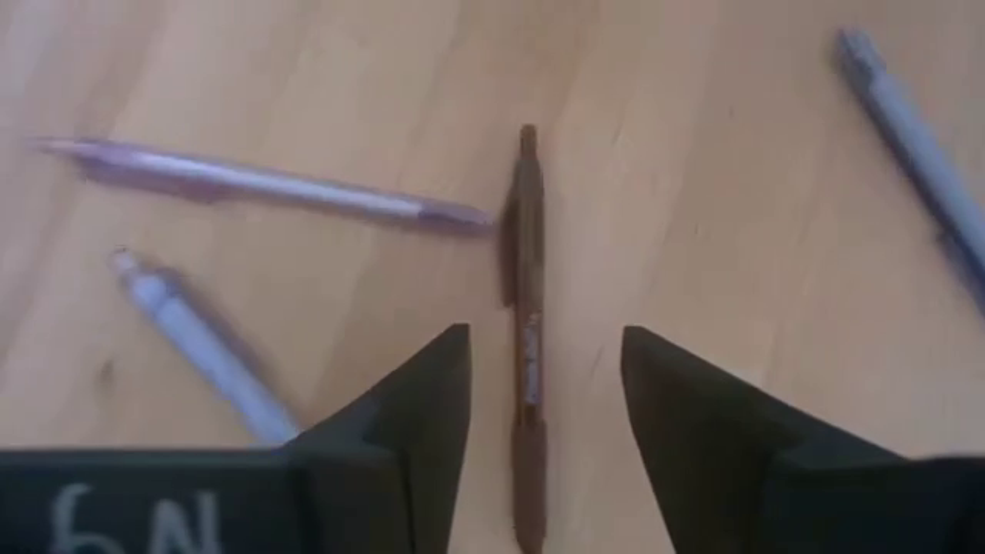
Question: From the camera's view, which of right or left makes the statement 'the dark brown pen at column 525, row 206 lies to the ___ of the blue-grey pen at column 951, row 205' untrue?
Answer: right

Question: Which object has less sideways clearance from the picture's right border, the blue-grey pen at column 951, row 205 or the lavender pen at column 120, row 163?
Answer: the blue-grey pen

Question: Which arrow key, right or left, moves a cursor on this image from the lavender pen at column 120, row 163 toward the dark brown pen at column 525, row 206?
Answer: right

